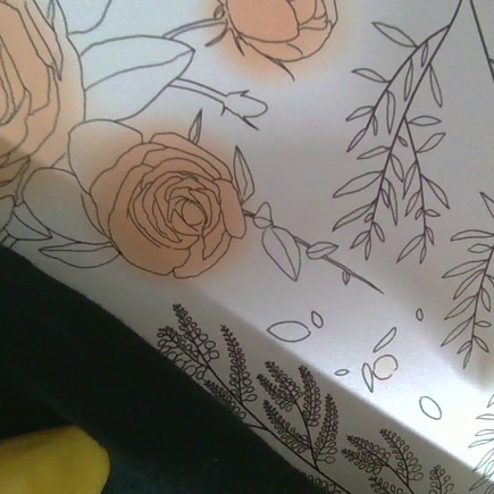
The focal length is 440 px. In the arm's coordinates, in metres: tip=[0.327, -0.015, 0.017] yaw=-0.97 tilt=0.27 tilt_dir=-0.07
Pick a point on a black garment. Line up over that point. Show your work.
Black garment: at (23, 357)
Where the gripper would land: (292, 420)
Gap right in the image ~ -0.052 m
Gap up in the image ~ 0.022 m
Image right, in the arm's axes = (cos(yaw), sin(yaw)) = (cos(-0.97), sin(-0.97)) = (0.565, -0.825)
Image up, in the arm's axes = (-sin(yaw), cos(yaw)) = (0.825, 0.565)
Move = gap right * image right + gap up * image up = -0.052 * (0.565, -0.825) + 0.022 * (0.825, 0.565) = (-0.011, 0.055) m
Goal = tip + move = (0.327, -0.015) + (-0.011, 0.055) = (0.316, 0.040) m
Length of the move = sqrt((-0.011)**2 + 0.055**2) = 0.056 m
Lined up already (within 0.02 m)? 0.056 >= 0.02, so no
